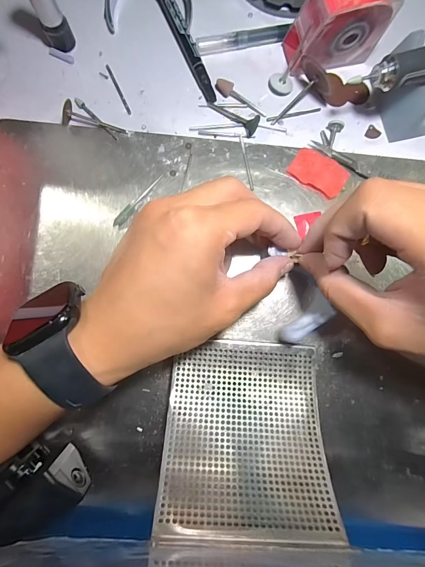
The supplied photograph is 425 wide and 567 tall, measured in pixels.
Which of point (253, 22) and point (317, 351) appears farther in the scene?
point (253, 22)

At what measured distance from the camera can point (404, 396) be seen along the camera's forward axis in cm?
22.2

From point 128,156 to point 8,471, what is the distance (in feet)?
0.705

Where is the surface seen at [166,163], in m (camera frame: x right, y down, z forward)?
(-0.034, -0.091, 0.233)

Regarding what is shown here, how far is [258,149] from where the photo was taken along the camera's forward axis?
0.238 meters

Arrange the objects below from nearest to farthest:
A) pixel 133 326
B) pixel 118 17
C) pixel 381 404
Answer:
pixel 133 326 < pixel 381 404 < pixel 118 17

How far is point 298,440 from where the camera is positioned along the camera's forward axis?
19.5cm

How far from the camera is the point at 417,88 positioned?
214 mm

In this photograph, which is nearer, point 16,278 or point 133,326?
point 133,326

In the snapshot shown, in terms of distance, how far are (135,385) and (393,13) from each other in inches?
12.09

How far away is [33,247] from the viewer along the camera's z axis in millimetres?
226

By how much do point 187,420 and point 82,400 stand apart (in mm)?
69

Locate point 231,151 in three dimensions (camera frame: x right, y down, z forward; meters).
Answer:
(0.014, -0.101, 0.237)

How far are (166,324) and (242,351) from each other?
81 mm

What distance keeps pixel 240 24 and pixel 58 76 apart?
15.0 centimetres

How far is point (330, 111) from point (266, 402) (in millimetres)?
226

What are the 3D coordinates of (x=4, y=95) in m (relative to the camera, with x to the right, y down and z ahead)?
(-0.158, -0.142, 0.234)

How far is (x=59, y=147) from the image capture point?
0.764ft

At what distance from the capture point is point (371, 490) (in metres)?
0.213

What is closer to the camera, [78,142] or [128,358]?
[128,358]

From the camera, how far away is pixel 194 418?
0.197m

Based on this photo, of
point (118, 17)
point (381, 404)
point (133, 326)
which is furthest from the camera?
point (118, 17)

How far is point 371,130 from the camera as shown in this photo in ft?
0.801
